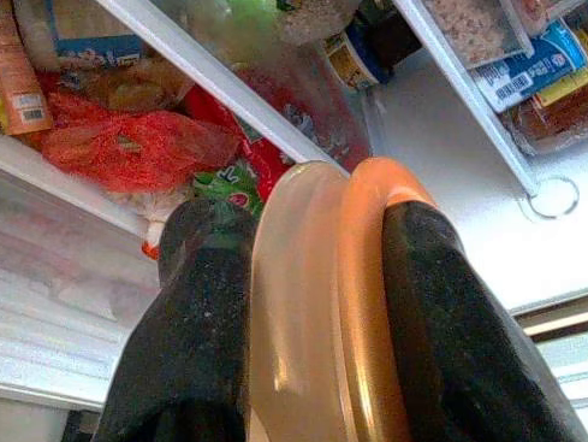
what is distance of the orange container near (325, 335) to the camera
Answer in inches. 2.8 inches
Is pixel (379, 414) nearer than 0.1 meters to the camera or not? yes
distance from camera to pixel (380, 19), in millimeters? 659 millimeters
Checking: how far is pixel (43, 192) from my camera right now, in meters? 0.487 meters
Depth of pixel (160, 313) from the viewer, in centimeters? 6.6 centimeters
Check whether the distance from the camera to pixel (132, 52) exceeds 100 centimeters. no
